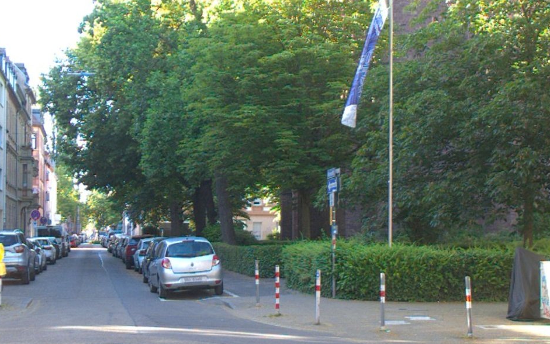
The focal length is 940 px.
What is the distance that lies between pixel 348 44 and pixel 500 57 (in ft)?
27.9

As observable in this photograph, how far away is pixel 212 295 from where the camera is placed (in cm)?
2390

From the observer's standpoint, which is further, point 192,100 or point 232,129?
point 192,100

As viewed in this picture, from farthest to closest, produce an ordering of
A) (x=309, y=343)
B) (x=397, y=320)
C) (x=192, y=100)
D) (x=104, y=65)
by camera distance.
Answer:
(x=104, y=65), (x=192, y=100), (x=397, y=320), (x=309, y=343)

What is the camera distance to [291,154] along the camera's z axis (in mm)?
31094

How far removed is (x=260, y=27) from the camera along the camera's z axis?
1303 inches

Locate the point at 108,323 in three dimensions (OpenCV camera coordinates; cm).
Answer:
(-281, 243, 1571)

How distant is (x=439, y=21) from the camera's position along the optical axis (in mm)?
26436

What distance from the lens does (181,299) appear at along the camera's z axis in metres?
23.1

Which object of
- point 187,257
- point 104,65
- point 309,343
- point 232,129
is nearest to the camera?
point 309,343

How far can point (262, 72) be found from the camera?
106ft

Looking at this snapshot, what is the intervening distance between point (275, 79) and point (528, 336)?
1675 centimetres

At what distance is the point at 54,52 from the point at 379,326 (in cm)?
4889

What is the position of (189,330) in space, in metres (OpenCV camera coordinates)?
(-1.34, 2.38, 14.69)

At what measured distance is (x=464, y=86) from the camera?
26837mm

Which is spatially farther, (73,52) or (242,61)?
(73,52)

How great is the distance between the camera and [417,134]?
78.2 ft

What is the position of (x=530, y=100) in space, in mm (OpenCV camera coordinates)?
(7093, -1869, 27189)

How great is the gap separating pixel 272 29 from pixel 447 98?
9865mm

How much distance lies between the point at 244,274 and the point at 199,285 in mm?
8734

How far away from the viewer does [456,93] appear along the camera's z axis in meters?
28.5

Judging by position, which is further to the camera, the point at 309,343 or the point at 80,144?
the point at 80,144

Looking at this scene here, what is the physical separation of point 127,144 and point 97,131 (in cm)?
182
